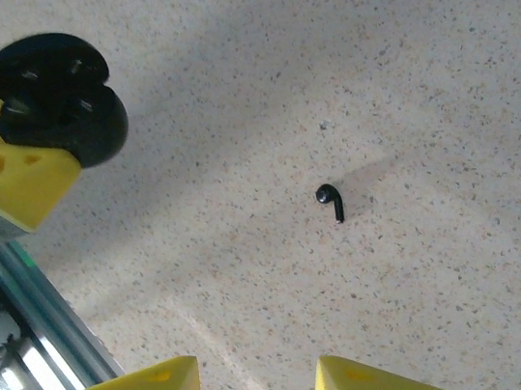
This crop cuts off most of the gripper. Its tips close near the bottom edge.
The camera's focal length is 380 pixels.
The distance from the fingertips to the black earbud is 8.5 in.
